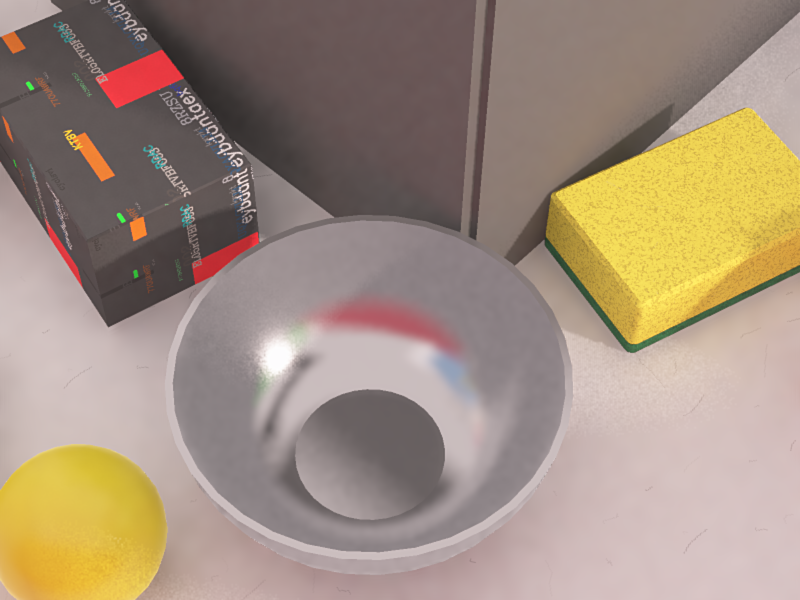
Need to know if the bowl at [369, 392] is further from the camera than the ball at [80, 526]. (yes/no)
Yes.
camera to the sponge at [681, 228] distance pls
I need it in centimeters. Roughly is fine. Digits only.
68
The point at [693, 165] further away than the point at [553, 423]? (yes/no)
Yes.
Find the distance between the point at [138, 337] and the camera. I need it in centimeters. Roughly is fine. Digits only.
69
